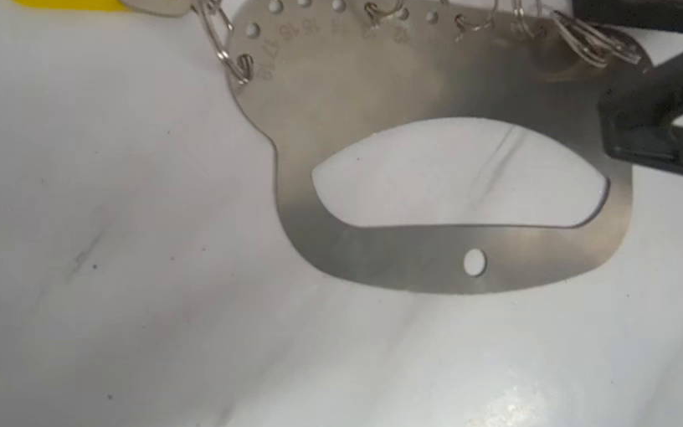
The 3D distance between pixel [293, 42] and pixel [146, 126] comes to 4.6cm.
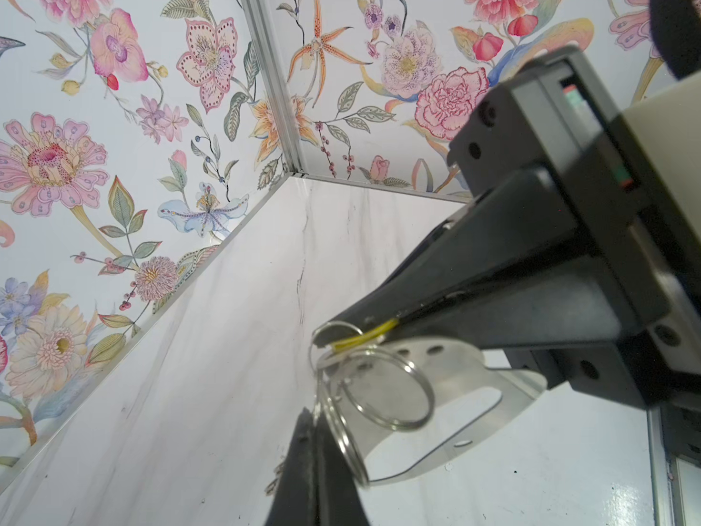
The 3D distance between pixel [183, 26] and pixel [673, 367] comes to 74.2cm.
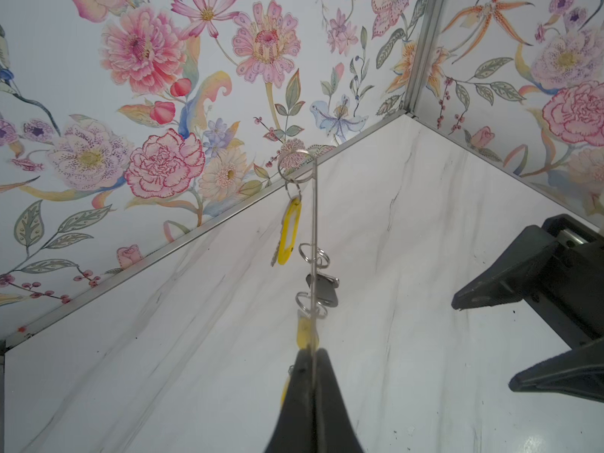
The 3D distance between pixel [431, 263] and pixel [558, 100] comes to 46.2cm.
